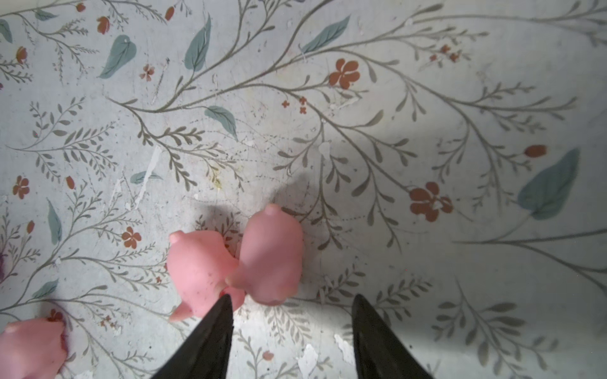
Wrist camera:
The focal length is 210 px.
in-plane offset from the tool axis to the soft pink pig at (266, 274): 11 millimetres to the left; 10 millimetres up.
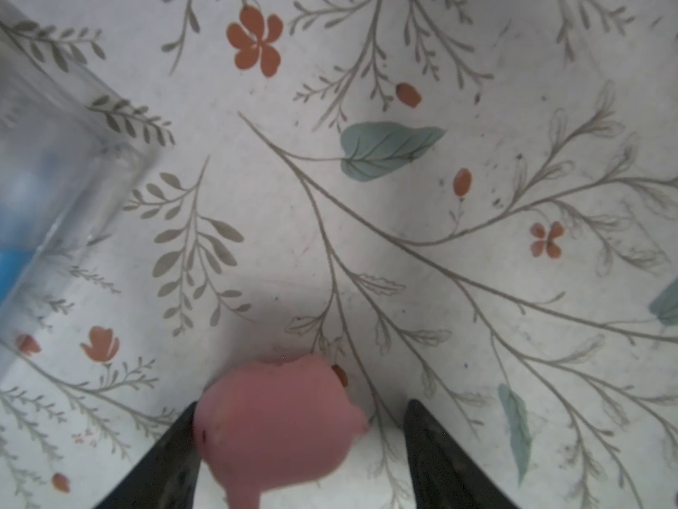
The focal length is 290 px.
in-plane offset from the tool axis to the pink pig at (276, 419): 6 millimetres to the left; 20 millimetres up.
